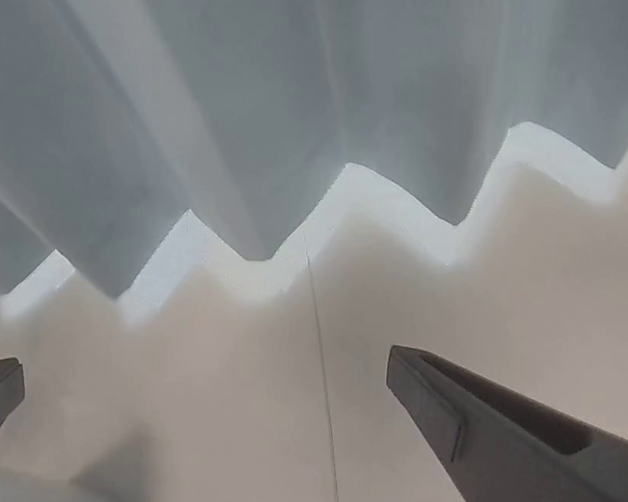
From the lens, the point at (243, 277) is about 446 millimeters away.
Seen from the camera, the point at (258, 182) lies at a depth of 310 millimeters.
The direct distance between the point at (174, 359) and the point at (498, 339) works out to 322 millimeters.
